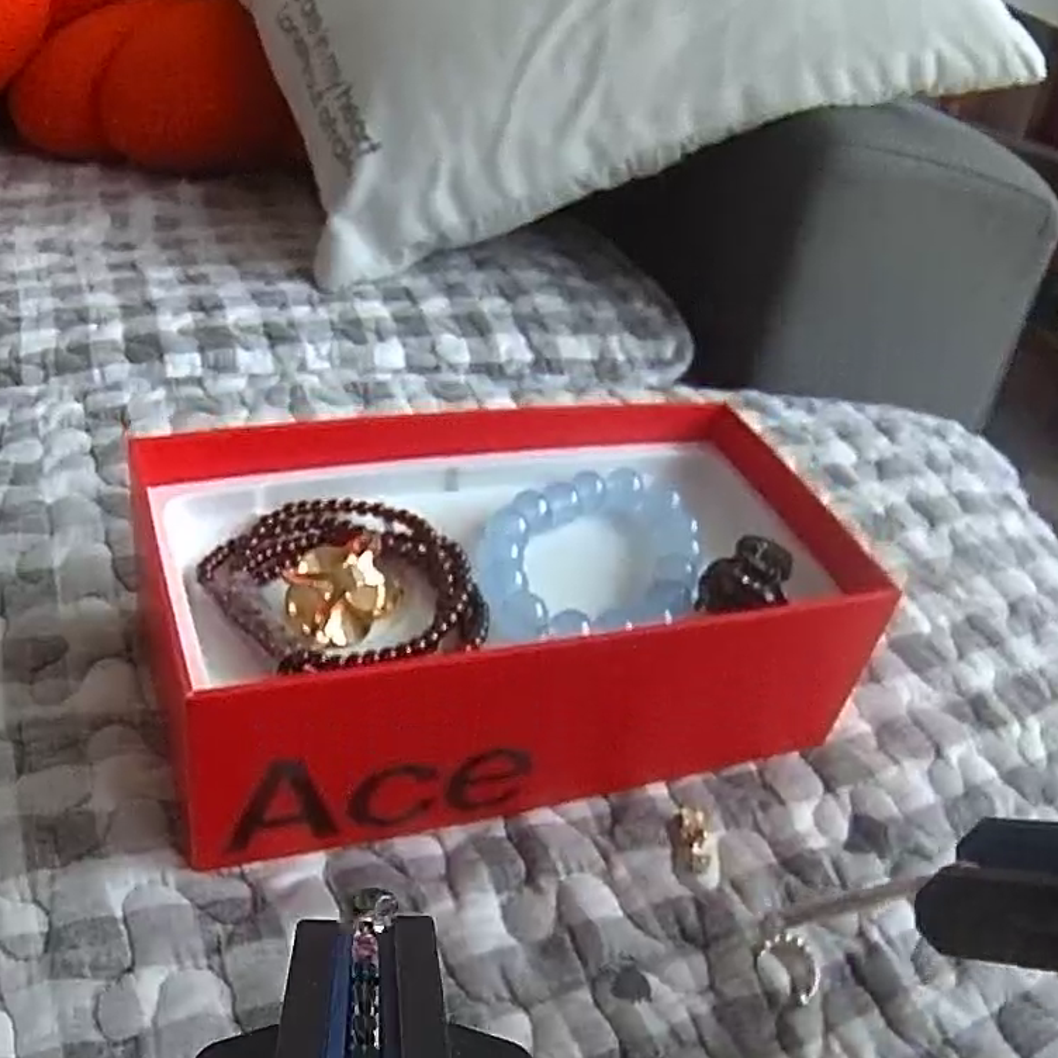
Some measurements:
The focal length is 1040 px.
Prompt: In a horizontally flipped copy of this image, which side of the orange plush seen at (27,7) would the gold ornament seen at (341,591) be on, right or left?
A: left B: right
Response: A

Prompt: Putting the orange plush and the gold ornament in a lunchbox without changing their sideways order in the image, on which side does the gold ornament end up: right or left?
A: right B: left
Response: A

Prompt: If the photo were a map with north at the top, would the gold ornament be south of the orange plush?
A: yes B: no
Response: A

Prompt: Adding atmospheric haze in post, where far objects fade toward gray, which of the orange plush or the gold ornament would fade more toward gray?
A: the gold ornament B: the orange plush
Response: B

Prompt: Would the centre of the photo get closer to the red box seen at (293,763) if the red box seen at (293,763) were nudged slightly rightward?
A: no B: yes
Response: B

